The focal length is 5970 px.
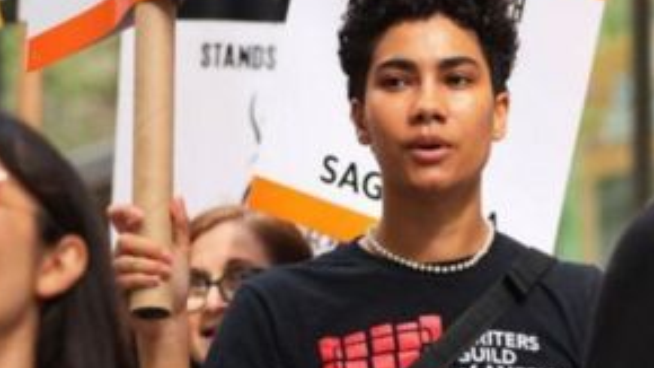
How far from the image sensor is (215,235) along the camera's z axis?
503 inches

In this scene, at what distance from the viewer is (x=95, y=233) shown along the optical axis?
7.83 metres

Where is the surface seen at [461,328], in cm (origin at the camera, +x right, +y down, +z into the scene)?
(23, 25, 1020)

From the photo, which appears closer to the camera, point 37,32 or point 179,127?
point 37,32

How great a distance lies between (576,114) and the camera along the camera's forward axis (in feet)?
41.4

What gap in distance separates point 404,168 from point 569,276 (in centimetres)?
37

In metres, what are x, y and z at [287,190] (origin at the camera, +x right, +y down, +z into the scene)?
(-0.08, 0.01, 12.43)

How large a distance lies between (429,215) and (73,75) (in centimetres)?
2644

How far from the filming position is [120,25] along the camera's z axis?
34.5 ft

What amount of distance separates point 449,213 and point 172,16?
609mm

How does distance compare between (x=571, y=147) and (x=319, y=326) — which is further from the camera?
(x=571, y=147)

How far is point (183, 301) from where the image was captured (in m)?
9.49

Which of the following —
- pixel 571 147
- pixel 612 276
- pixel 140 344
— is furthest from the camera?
pixel 571 147

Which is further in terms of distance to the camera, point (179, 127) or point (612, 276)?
point (179, 127)

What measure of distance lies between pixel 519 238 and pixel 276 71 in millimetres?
1502

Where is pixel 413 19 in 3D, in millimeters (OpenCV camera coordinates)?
(156, -296, 10739)

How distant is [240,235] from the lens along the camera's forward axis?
12.7 m

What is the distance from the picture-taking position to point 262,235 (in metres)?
12.8

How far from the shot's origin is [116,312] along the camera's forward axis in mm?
7908

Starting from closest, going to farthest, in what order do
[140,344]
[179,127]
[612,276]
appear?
[612,276], [140,344], [179,127]

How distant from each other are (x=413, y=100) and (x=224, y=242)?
229cm

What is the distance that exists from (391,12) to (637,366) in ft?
10.7

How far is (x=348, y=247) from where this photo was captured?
1052cm
